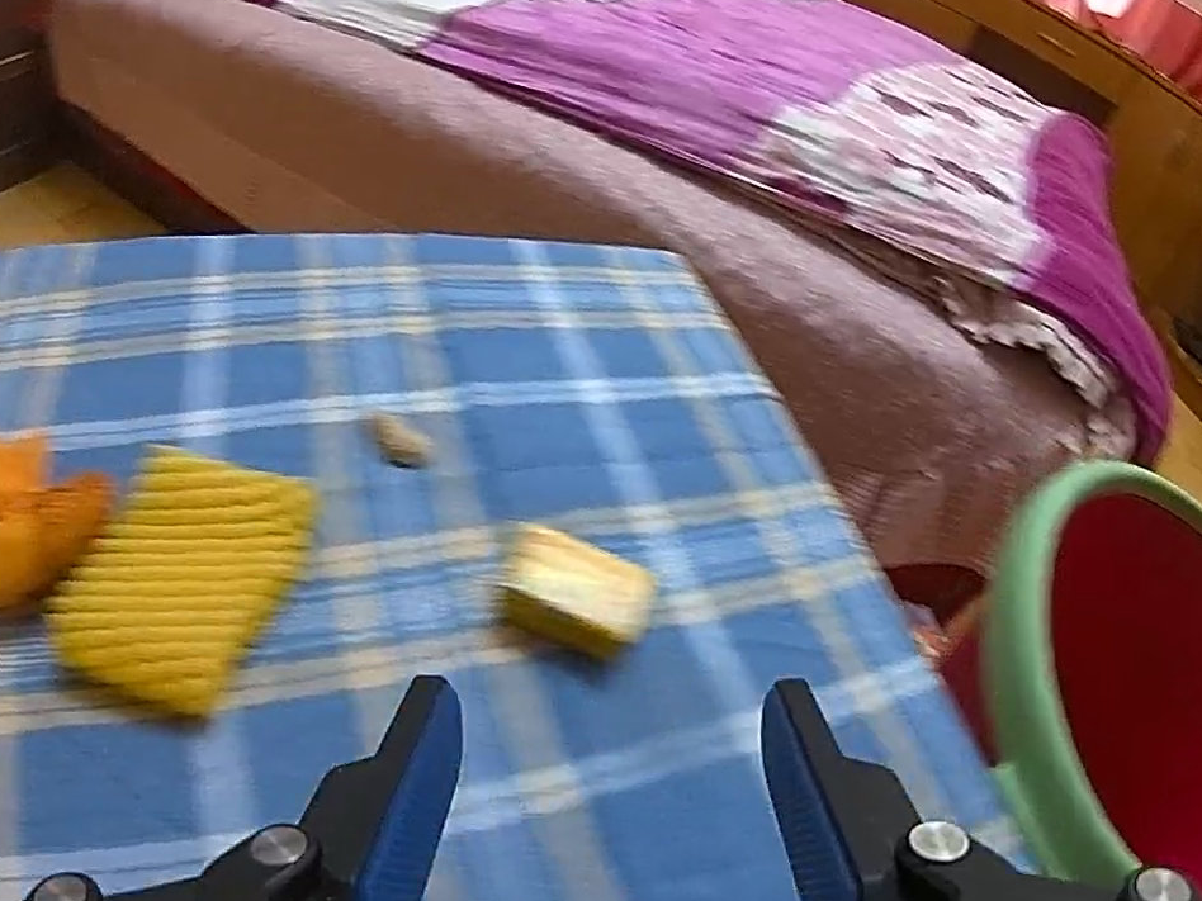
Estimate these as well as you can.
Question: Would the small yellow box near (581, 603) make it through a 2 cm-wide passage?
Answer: No

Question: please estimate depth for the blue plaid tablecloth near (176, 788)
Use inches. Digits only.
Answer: 6.5

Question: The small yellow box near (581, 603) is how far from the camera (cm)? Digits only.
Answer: 22.2

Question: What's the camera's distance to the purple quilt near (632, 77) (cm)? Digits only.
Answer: 74.9

